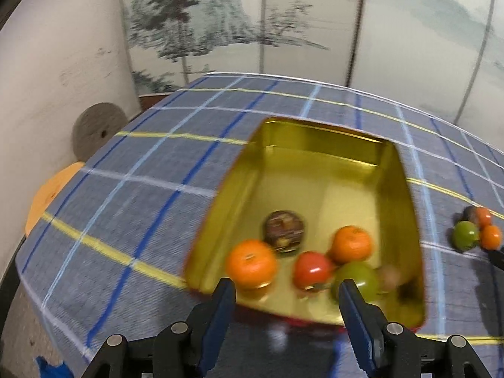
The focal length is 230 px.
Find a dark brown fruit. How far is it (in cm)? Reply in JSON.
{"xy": [284, 228], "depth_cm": 20.1}
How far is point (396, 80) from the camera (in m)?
0.695
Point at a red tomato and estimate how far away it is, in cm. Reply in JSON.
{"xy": [312, 269], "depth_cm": 17.6}
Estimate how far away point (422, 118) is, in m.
0.457
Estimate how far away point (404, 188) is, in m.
0.221
